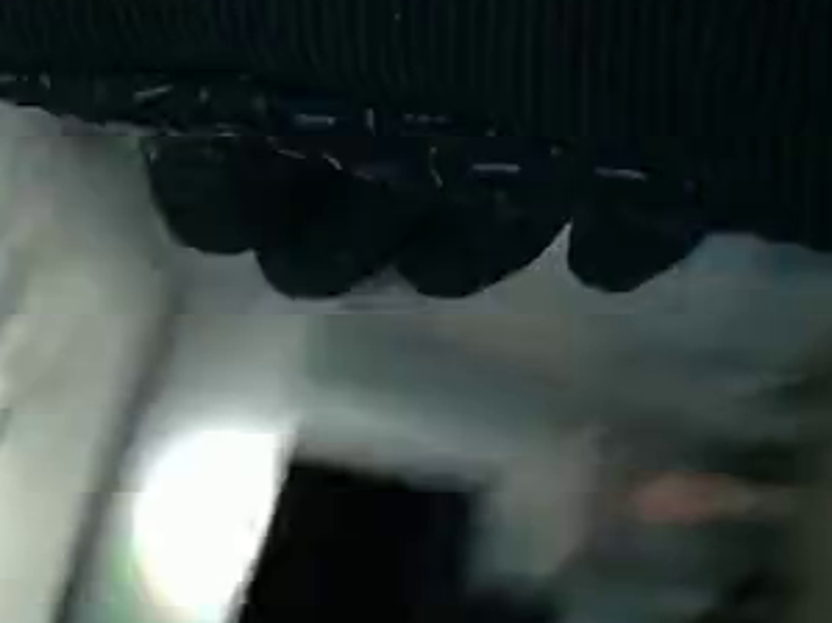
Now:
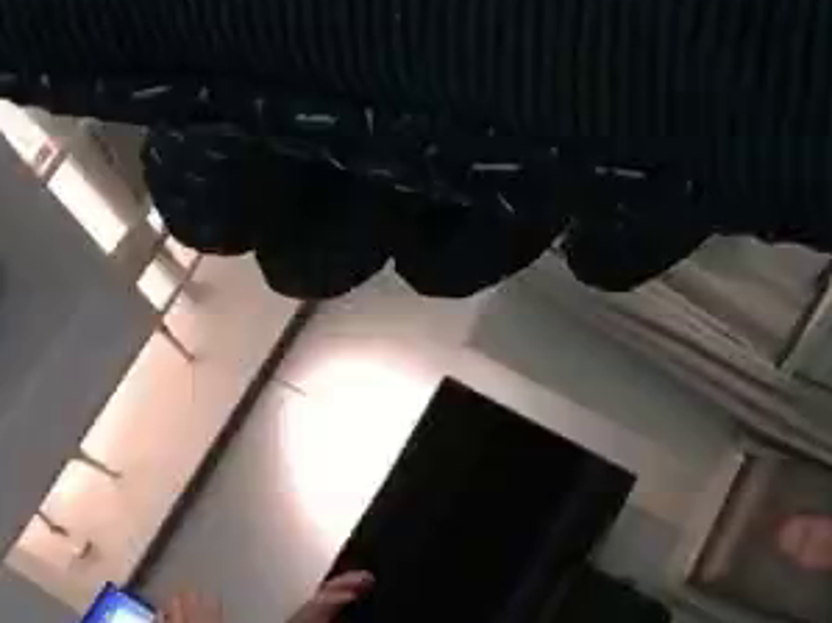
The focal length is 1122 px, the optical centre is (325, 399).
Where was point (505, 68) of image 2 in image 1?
on the gripper
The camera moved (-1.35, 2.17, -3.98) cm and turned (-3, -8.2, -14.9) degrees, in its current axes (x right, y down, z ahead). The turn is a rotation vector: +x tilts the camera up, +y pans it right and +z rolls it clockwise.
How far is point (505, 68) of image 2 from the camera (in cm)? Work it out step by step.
In image 1: it moves with the camera, so can't triangulate
Estimated depth: about 7.2 cm
